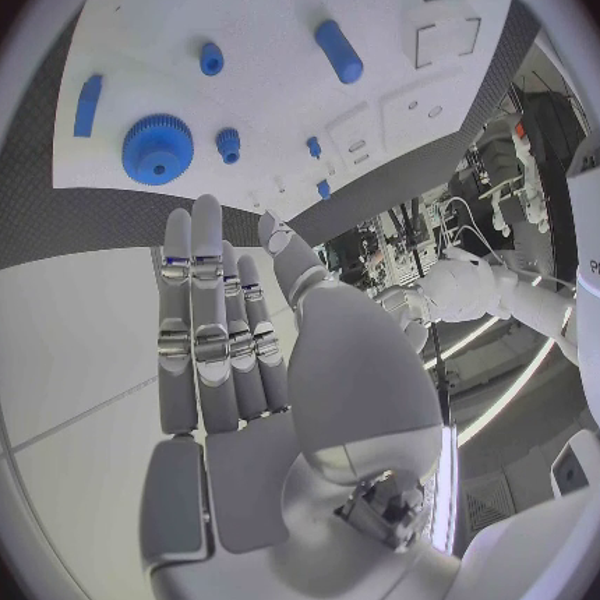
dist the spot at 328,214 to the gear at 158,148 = 421 mm
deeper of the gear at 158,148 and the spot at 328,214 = the spot at 328,214
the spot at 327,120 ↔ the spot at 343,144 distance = 48 mm
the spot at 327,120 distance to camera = 168 mm
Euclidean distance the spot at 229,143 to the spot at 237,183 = 86 mm
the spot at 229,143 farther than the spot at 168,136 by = 36 mm
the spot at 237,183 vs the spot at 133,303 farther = the spot at 133,303
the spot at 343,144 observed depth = 207 mm
